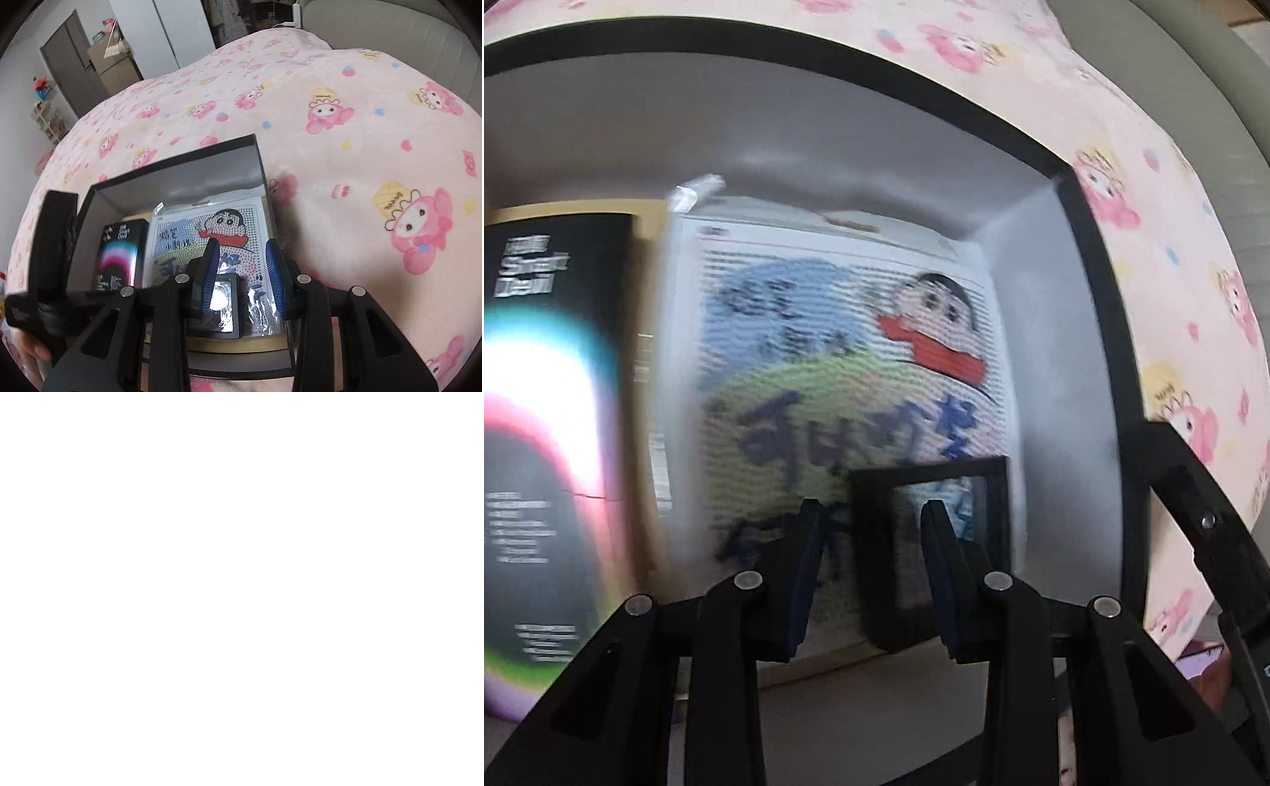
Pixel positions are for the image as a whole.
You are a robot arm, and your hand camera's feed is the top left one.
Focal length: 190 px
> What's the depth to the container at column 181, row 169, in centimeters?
Approx. 25cm
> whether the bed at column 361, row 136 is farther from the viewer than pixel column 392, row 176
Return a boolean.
True
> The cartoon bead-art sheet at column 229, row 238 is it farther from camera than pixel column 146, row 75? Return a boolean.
False
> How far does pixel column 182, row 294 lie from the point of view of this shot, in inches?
Approx. 3in
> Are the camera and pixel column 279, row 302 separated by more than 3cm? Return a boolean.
True
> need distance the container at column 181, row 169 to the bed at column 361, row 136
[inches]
Approx. 10in
